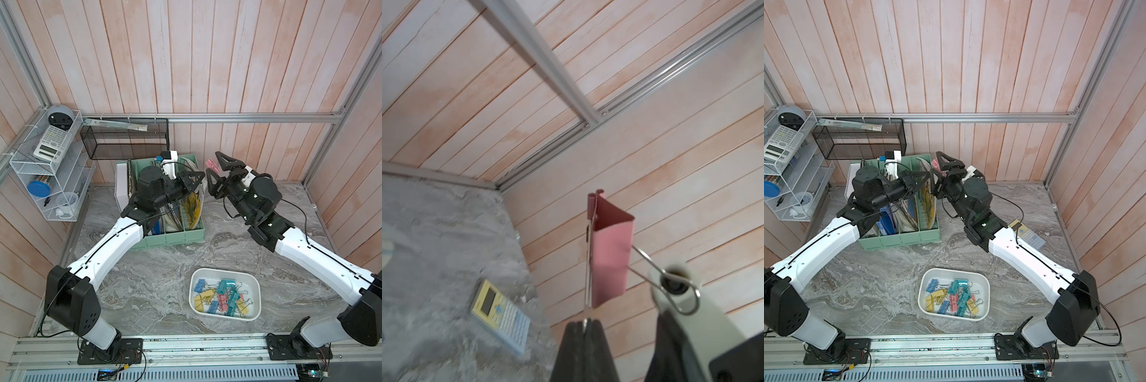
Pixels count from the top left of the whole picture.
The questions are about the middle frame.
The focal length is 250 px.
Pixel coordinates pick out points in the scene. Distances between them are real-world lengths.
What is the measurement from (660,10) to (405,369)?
74.1cm

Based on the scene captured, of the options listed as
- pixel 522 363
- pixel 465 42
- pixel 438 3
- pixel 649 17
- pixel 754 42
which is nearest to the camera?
pixel 438 3

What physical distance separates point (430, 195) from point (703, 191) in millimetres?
658

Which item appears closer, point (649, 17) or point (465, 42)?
point (465, 42)

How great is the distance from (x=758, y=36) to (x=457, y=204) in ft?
2.807

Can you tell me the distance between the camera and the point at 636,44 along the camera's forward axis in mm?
556

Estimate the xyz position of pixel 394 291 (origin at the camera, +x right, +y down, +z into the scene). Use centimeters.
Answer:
(-28.7, 15.1, 41.9)

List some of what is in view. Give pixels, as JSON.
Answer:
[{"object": "pink binder clip", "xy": [609, 254]}]

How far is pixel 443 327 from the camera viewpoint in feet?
1.500

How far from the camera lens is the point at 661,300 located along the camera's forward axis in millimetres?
184

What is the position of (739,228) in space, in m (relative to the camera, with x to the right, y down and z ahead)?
(0.411, 0.087, 0.601)

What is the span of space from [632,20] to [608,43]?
0.195 ft

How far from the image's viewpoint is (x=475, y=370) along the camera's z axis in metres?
0.469

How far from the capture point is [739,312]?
58.5 cm

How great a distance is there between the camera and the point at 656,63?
2.137 feet

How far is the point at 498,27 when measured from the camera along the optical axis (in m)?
0.397

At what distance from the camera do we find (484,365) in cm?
48.8

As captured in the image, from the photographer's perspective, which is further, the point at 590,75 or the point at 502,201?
the point at 502,201
